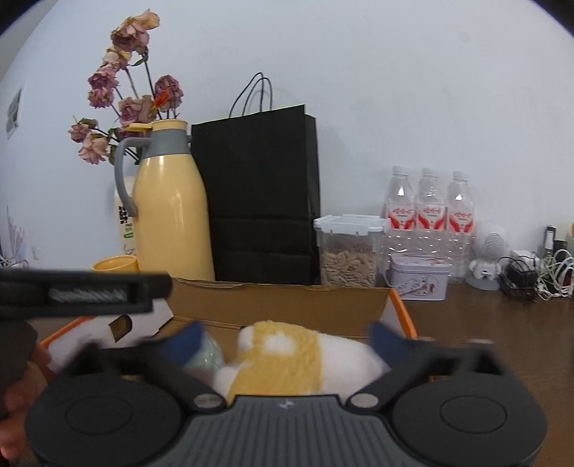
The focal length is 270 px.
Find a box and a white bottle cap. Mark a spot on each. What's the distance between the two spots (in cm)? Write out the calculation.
Box: pixel (349, 240), depth ≈ 42.5 cm
White bottle cap: pixel (459, 175), depth ≈ 42.8 cm
Gap across the image ≈ 27.2 cm
Depth gap = 42.8 - 42.5 = 0.3 cm
Distance = √(gap across the image² + depth gap²) = √(27.2² + 0.3²) = 27.2 cm
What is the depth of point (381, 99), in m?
0.46
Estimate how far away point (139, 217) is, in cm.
37.7
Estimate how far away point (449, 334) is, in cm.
31.0
